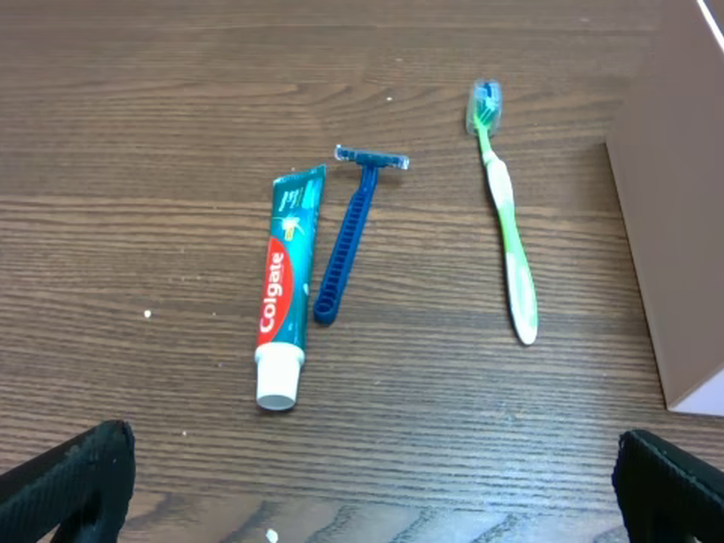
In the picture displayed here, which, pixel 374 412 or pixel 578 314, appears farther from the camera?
pixel 578 314

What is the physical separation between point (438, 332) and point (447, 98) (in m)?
0.19

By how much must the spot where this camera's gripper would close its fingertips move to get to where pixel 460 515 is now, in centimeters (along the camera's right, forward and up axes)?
(3.5, 8.7, -5.8)

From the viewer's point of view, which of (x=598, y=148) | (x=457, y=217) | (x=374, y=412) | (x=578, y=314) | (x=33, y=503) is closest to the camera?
(x=33, y=503)

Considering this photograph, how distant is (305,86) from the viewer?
355mm

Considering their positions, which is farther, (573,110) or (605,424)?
(573,110)

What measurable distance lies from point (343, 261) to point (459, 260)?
6.1 centimetres

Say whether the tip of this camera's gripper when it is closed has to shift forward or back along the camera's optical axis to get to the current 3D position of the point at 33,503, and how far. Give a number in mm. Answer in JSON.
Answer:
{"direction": "back", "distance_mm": 25}

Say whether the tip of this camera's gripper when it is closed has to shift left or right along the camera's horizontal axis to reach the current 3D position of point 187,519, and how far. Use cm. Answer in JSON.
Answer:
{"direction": "left", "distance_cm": 6.8}

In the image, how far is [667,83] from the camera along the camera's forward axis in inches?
9.10

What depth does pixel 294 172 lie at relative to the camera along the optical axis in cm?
30.0

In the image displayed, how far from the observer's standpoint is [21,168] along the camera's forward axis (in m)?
0.31

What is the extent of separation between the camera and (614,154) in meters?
0.29

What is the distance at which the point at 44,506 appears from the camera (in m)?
0.07

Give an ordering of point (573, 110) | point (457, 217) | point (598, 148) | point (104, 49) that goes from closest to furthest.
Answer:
1. point (457, 217)
2. point (598, 148)
3. point (573, 110)
4. point (104, 49)

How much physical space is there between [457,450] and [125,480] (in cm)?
13.6

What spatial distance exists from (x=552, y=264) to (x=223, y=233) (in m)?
0.18

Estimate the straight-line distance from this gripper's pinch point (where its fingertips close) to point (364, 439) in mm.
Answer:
111

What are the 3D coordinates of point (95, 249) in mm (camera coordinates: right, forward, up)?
(-143, 267, 12)

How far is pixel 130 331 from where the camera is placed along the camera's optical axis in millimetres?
236

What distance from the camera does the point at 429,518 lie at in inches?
7.16

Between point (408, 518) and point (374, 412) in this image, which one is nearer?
point (408, 518)

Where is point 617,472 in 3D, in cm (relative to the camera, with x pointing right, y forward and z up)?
(5.0, 9.4, -4.0)

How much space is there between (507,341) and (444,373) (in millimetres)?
35

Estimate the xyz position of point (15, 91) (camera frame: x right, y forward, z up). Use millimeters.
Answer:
(-251, 362, 131)

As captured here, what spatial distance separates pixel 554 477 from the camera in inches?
7.44

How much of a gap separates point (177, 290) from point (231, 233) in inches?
1.71
